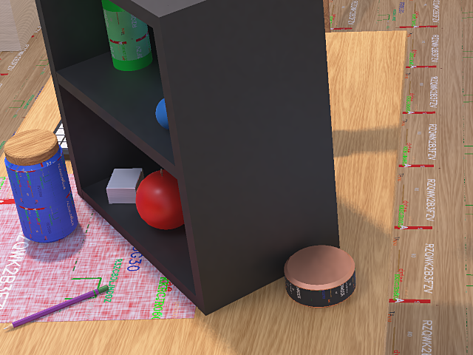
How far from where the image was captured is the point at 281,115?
125.3 centimetres

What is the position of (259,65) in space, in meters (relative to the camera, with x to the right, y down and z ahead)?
(0.025, -0.122, 1.205)

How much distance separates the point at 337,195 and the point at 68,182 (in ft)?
1.187

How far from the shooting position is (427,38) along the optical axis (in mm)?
3430

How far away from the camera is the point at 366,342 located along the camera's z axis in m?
1.251

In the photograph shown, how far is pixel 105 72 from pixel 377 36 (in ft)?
2.045

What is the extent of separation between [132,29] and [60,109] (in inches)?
6.71

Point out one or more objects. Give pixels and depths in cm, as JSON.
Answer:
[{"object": "pencil", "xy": [58, 307], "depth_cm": 135.4}, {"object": "jar", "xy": [41, 186], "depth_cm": 142.4}]

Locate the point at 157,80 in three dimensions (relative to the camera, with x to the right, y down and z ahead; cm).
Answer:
(-9.9, -12.3, 139.7)

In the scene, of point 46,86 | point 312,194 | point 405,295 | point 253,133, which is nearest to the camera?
point 253,133

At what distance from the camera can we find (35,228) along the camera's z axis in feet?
4.795

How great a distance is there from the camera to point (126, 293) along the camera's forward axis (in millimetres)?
1372

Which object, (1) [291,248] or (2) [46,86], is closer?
(1) [291,248]

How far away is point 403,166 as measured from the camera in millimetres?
2845

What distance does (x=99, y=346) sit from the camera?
1.294m

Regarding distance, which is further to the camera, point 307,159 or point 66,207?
point 66,207

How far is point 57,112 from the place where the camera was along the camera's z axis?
1783 millimetres

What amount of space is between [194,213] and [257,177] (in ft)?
0.290
